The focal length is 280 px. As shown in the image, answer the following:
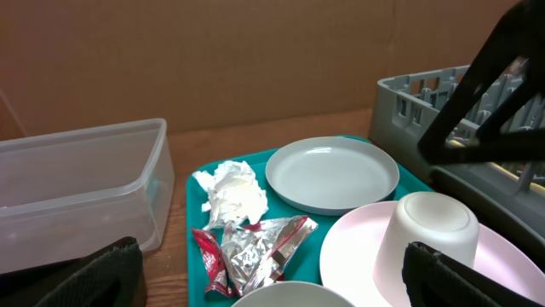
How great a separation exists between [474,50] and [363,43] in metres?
0.266

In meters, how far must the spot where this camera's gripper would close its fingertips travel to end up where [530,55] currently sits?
0.129

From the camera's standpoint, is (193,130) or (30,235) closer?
(30,235)

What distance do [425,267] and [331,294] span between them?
0.142 meters

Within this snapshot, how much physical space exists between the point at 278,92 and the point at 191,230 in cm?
37.1

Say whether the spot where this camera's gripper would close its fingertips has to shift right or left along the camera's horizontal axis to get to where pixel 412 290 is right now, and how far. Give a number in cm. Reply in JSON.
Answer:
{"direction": "right", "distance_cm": 4.6}

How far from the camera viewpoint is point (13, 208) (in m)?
0.251

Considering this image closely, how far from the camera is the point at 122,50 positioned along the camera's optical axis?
526 mm

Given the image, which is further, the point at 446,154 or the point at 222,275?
the point at 222,275

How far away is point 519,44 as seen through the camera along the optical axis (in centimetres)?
11.2

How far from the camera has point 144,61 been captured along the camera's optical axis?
1.773 feet

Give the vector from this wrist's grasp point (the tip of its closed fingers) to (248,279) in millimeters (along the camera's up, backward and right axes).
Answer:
(-77, -151, -22)

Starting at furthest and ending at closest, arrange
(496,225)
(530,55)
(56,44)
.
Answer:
(56,44) > (496,225) > (530,55)

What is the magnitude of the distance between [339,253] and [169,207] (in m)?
0.240

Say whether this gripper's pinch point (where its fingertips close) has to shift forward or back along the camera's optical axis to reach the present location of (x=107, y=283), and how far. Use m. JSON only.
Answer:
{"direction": "back", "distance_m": 0.019}

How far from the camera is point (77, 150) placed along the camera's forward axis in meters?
0.402

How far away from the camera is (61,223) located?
0.264m

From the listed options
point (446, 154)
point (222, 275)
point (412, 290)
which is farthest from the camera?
point (222, 275)

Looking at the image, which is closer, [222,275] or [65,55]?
[222,275]

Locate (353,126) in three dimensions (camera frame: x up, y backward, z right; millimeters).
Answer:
(57, -568, 164)

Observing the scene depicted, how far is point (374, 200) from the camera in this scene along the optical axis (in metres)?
0.358

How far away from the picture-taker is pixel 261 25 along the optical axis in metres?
0.535

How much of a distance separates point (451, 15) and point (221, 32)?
18.77 inches

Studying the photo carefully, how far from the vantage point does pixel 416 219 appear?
208 mm

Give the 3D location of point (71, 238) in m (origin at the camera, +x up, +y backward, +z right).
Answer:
(-0.085, -0.278, -0.206)

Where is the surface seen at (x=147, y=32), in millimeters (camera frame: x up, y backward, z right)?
(230, -518, -238)

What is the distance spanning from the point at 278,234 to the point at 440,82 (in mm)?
432
